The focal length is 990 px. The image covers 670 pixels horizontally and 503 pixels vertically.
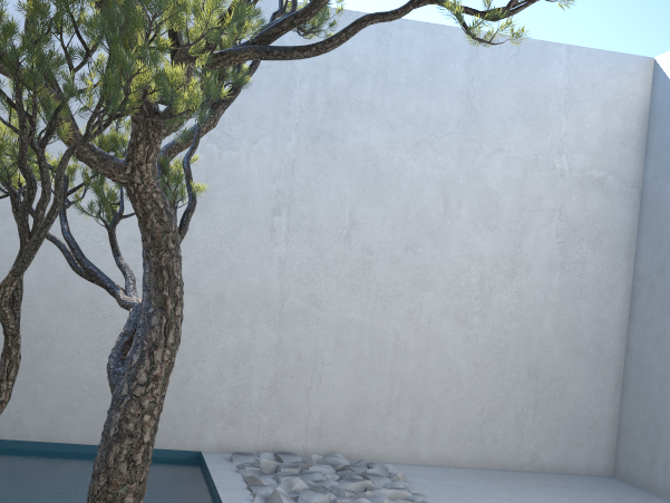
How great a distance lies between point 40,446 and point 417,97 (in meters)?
3.09

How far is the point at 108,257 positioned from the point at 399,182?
183 cm

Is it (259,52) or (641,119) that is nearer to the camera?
(259,52)

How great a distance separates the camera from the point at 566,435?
6.35 metres

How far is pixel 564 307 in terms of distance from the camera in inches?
251

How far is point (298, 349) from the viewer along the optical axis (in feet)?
19.7

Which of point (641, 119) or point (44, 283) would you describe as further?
point (641, 119)

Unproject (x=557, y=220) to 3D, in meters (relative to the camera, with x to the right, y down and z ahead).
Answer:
(1.43, -0.20, 6.37)

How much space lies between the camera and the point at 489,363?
6250 mm

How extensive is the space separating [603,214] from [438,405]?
1.65 m

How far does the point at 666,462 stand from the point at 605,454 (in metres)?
0.62

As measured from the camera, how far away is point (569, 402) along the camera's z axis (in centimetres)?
635

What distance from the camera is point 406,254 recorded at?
242 inches

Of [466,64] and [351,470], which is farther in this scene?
[466,64]

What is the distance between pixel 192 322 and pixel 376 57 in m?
1.98

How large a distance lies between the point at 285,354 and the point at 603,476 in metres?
2.25

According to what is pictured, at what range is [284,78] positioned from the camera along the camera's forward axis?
19.8ft

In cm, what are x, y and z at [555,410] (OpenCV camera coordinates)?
(143, 103, 633)

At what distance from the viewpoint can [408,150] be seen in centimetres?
618

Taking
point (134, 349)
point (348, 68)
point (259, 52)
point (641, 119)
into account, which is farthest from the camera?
point (641, 119)

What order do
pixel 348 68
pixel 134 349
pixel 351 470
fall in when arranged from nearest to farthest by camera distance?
pixel 134 349, pixel 351 470, pixel 348 68

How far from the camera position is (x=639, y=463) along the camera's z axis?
6.11 m

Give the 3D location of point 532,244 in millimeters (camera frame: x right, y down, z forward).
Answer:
(1263, -41, 6328)
